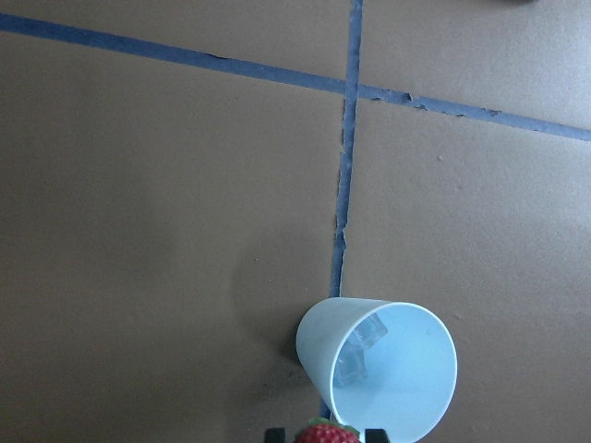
<question>how far away is point (217, 351) from the camera in this shot</question>
<answer>about 27.8 cm</answer>
<question>Is point (73, 104) more in the foreground than point (351, 182)?</question>
<answer>yes</answer>
<question>What's the distance to point (78, 187) from the camera position?</question>
<answer>about 25.2 cm</answer>
<question>Say how much deeper point (222, 214) sits than point (377, 304).</question>
<answer>about 4.2 cm</answer>
